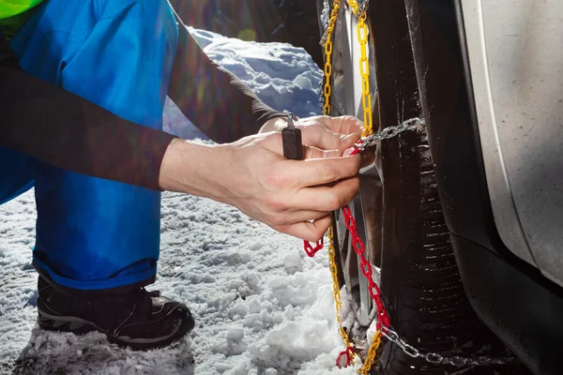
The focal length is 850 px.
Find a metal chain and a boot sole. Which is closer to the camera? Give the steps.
Metal chain: pixel (440, 357), depth ~ 117.2 cm
Boot sole: pixel (113, 338), depth ~ 156.8 cm
Compare the depths: 117.2 < 156.8
Closer: metal chain
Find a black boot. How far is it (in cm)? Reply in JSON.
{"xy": [116, 317], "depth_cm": 156.8}
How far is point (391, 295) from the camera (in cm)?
119.4
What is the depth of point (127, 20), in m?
1.480
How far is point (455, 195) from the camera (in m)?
1.034
